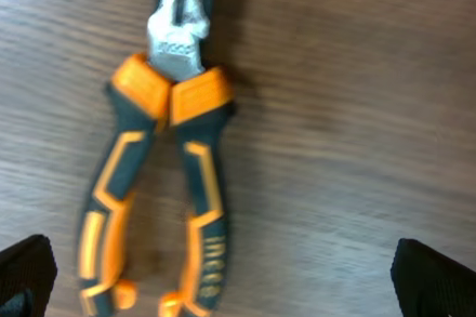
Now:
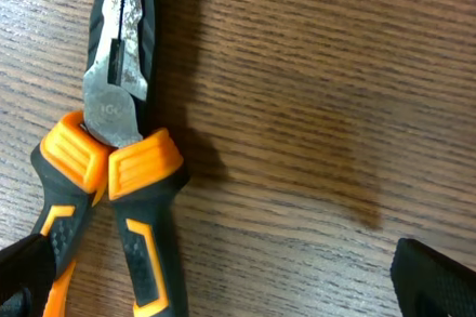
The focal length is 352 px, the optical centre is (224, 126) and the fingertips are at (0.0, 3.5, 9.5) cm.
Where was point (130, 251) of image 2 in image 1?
[190, 170]
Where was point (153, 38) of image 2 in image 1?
out of view
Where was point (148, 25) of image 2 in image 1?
out of view
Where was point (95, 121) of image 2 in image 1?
[160, 58]
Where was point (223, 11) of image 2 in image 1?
out of view
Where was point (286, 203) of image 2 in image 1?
[316, 128]
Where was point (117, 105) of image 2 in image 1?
[180, 44]
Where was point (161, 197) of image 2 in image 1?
[217, 123]
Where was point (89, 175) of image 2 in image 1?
[155, 105]
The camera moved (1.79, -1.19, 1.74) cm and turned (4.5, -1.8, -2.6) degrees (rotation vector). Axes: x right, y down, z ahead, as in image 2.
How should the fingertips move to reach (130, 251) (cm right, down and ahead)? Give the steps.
Match in image 1: (190, 170)
Lens distortion: small
Without the rotation = (190, 170) rotated by (-4.5, 1.8, 2.6) degrees = (198, 197)
Disparity in x = 198 − 130 = 68 px
Pixels from centre = 198 − 224 = -26 px
Depth = (focal length × move right − pixels from centre × move ahead) / disparity = (352 × 1.79 − (-26) × 1.74) / 68 = (630.08 − (-45.24)) / 68 = 675.32 / 68 = 9.9 cm
Right of the camera = (x − centre x) × depth / focal length = (130 − 224) × 9.9 / 352 = -2.6 cm
Down from the camera = (y − centre y) × depth / focal length = (251 − 126) × 9.9 / 352 = 3.5 cm
From the fingertips = (right, down, depth) − fingertips = (-2.6, 3.5, 9.9) − (0.0, 3.5, 9.5) = (-2.6, 0.0, 0.4) cm
If I closed now, would that point be between the fingertips? maybe
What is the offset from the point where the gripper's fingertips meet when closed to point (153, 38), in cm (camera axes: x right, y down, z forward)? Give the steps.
Match in image 1: out of view, so can't triangulate
Depth by eye ≈ 8.8 cm
Right of the camera = (x − centre x) × depth / focal length = (153 − 224) × 8.8 / 352 = -1.8 cm
Down from the camera = (y − centre y) × depth / focal length = (38 − 126) × 8.8 / 352 = -2.2 cm
From the fingertips = (right, down, depth) − fingertips = (-1.8, -2.2, 8.8) − (0.0, 3.5, 9.5) = (-1.8, -5.7, -0.7) cm
If I closed now, would that point be between the fingertips? no
